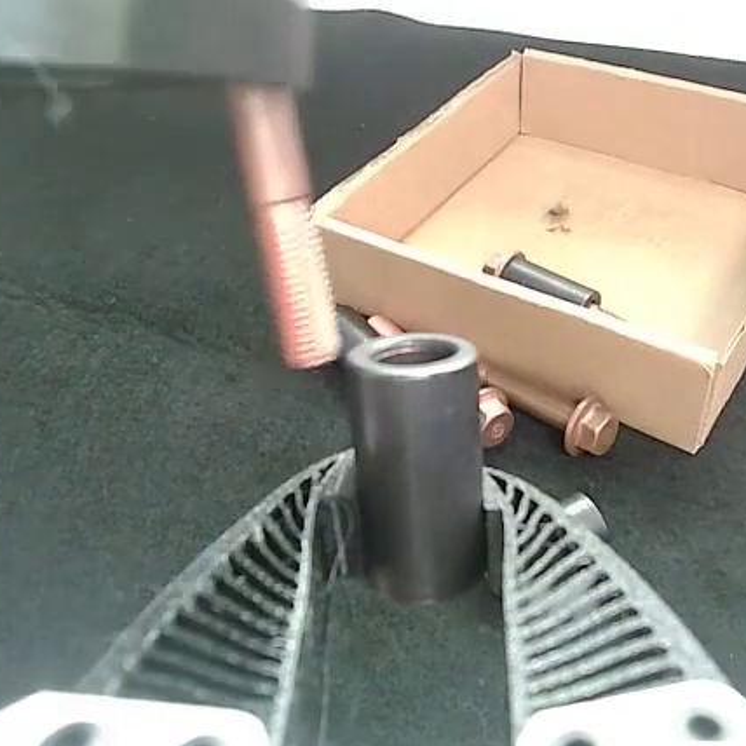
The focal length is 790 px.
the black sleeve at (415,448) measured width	19 millimeters
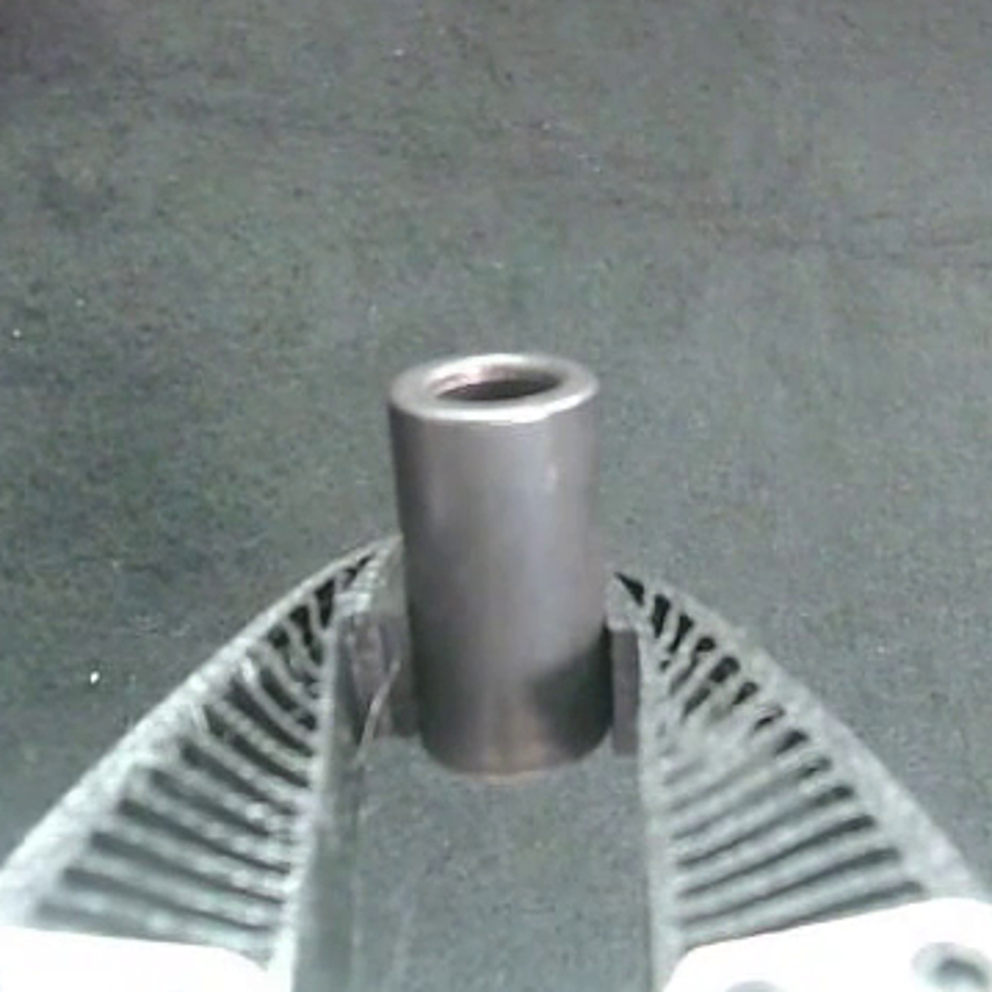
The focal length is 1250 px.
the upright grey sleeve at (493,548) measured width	18 millimeters
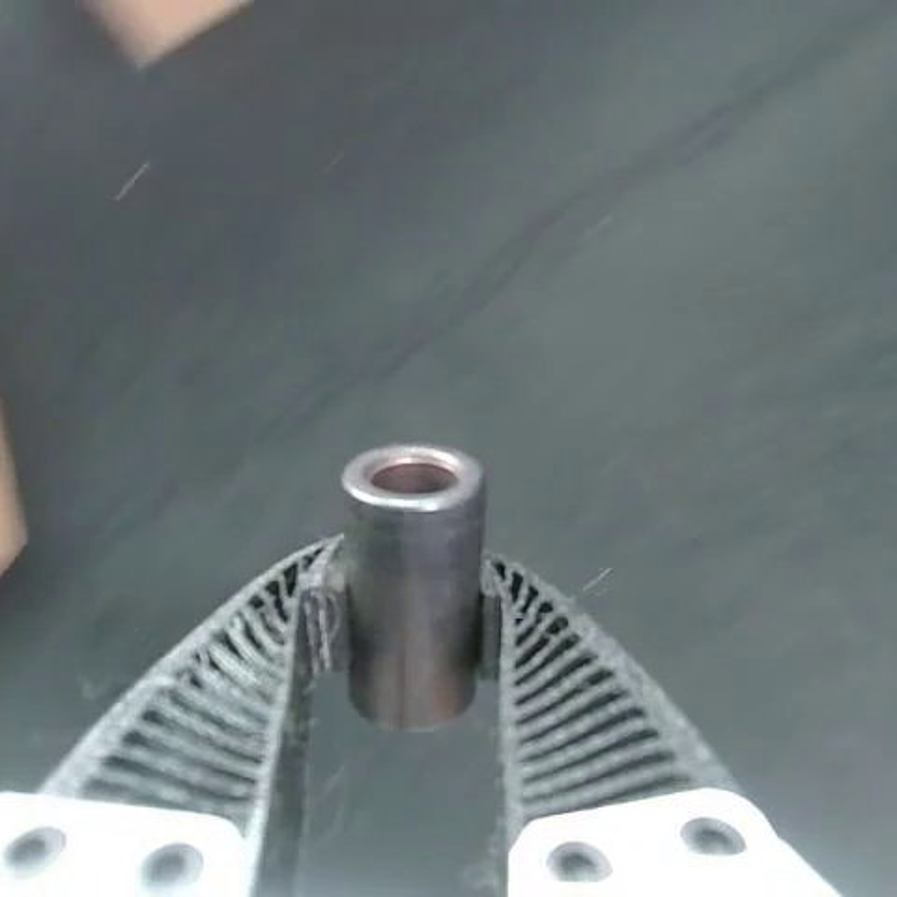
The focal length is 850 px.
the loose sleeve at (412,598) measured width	19 millimeters
